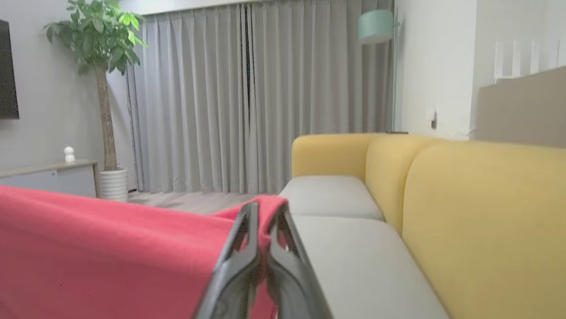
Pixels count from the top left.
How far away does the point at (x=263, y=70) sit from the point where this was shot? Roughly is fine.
3.5 meters

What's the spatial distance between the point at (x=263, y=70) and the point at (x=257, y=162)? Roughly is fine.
1.0 meters

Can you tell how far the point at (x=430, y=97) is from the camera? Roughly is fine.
2.0 meters

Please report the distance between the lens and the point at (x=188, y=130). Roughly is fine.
3.6 meters

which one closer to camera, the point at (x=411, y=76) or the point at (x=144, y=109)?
the point at (x=411, y=76)

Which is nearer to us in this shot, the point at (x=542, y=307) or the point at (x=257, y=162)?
the point at (x=542, y=307)

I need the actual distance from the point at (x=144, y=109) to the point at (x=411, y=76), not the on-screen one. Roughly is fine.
2.8 meters

